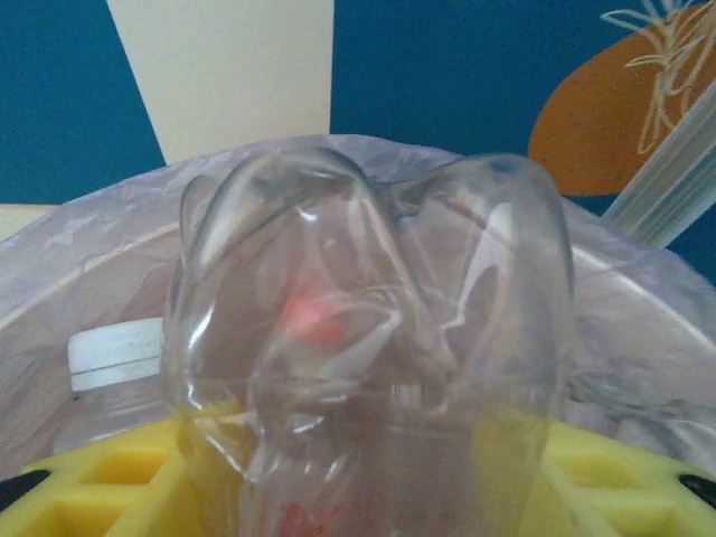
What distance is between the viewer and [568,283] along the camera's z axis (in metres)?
0.15

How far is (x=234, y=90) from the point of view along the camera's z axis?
28.1 centimetres

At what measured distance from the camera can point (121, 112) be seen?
29.1 cm

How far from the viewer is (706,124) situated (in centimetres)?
30.4

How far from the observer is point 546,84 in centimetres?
28.6

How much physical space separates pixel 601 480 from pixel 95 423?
0.441 feet

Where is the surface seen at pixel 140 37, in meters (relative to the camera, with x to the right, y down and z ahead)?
(-0.124, -0.133, 0.251)

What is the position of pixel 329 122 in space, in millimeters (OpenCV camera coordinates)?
(-18, -101, 305)

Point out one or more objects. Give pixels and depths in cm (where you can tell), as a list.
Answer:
- clear plastic bottle [369, 324]
- white-capped bottle [113, 356]: 13.3 cm

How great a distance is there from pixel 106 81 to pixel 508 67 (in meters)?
0.25

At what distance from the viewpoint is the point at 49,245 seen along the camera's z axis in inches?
4.93

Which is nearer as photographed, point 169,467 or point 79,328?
point 169,467

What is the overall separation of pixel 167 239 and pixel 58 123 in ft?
0.73

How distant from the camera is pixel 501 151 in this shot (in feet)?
1.08

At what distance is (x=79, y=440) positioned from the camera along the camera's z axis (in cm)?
13.1

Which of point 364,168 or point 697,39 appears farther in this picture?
point 697,39

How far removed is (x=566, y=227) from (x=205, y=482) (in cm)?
13.0
